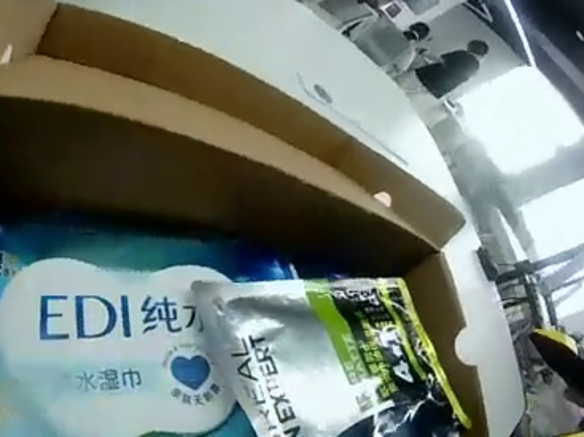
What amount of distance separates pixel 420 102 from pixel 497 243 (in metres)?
2.20

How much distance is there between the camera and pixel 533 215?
363.5 cm

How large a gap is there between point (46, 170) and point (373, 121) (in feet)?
1.96

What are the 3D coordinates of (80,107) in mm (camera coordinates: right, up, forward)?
(-62, 38, 84)

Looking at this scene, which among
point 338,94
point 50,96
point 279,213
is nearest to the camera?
point 50,96

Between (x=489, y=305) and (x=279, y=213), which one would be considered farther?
(x=489, y=305)

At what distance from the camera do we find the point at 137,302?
118 millimetres

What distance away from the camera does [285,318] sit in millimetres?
144

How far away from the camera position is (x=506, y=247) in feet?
6.27

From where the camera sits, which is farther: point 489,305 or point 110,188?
point 489,305

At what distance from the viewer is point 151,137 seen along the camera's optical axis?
0.337 feet

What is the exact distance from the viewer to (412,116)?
1.01 m

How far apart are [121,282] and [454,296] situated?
0.21 meters

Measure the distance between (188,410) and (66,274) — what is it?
7.0 cm

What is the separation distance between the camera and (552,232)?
135.30 inches

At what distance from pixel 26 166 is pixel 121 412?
0.09m

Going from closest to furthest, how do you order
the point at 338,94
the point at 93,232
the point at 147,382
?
the point at 147,382, the point at 93,232, the point at 338,94

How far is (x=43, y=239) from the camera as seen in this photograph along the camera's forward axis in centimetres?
10.6

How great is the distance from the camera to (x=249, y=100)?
10.49 inches

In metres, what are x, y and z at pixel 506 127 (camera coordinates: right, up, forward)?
(3.059, 1.535, 4.092)

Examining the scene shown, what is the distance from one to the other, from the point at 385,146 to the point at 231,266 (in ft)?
1.63

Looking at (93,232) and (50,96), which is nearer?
(50,96)

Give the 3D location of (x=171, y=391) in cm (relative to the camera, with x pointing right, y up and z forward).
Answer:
(-4.5, -6.0, 10.3)
